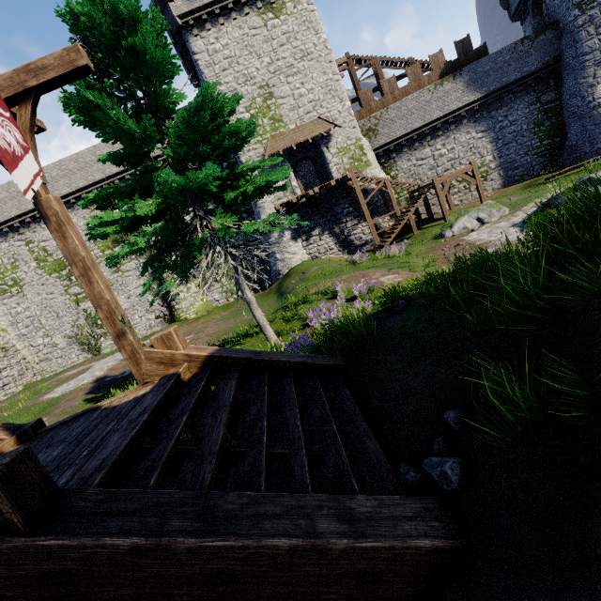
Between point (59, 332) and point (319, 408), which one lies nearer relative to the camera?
point (319, 408)

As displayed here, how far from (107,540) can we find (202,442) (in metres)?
1.23

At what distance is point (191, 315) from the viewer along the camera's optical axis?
2661 cm

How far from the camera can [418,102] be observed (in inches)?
976

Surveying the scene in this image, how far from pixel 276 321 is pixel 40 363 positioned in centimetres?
2796

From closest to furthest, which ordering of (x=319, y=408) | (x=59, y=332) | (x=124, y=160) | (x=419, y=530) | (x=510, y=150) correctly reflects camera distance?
(x=419, y=530), (x=319, y=408), (x=124, y=160), (x=510, y=150), (x=59, y=332)

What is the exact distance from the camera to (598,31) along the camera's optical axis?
20.4 metres

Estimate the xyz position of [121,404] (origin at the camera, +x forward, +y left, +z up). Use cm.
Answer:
(427, 254, -148)

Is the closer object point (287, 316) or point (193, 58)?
point (287, 316)

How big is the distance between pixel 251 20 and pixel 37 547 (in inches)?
1175

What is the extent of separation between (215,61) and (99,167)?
41.3 feet

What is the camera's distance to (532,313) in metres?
2.82

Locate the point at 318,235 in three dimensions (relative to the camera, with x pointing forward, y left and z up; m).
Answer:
(25.12, -1.53, 5.46)

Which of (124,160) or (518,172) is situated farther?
(518,172)

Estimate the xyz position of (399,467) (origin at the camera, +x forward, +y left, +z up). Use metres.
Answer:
(2.72, -0.90, -1.51)

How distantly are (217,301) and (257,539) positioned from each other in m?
27.3

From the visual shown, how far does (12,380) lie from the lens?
2445cm

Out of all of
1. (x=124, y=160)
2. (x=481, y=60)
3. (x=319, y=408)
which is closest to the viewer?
(x=319, y=408)

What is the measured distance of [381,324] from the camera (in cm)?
545

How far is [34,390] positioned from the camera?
21.1 metres

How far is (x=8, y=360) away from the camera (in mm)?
25344

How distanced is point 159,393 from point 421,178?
28.8m

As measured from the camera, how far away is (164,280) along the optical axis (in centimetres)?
2634
